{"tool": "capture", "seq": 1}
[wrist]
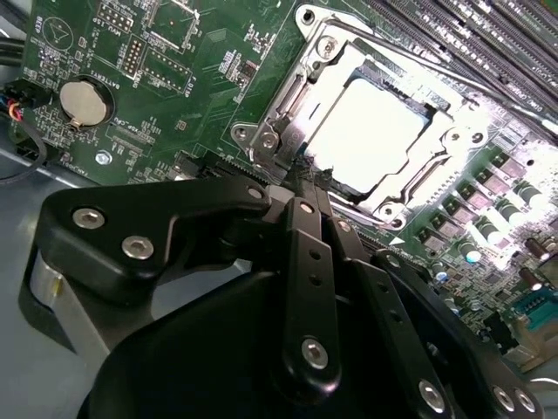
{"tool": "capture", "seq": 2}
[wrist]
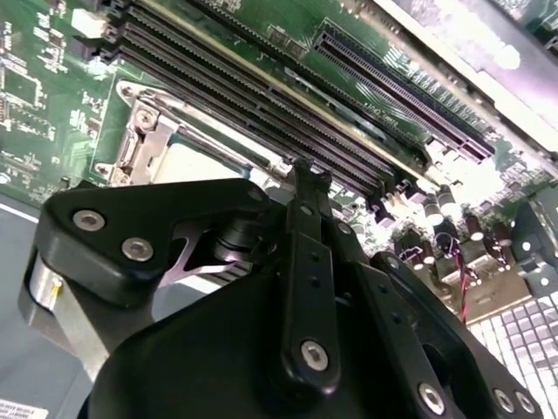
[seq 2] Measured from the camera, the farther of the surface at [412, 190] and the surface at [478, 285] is the surface at [478, 285].
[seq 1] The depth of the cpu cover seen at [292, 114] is 150 mm.
